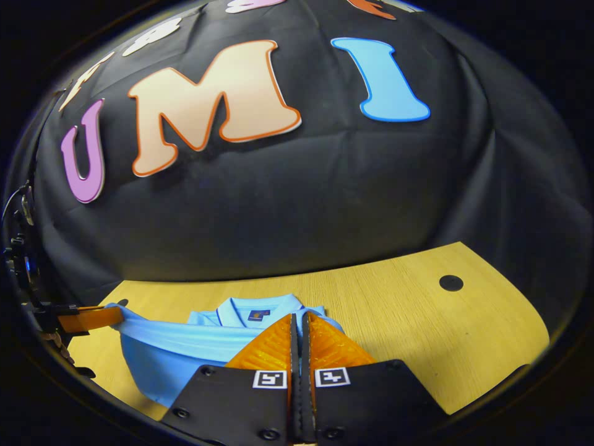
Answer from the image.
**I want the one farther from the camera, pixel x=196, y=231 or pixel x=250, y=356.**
pixel x=196, y=231

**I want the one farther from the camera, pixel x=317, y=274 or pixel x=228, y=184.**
pixel x=317, y=274

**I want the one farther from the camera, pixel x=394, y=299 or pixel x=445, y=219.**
pixel x=445, y=219

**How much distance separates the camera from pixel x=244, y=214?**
366 millimeters

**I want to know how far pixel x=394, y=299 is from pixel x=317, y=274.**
179 millimeters

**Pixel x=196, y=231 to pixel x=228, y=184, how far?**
135 millimeters

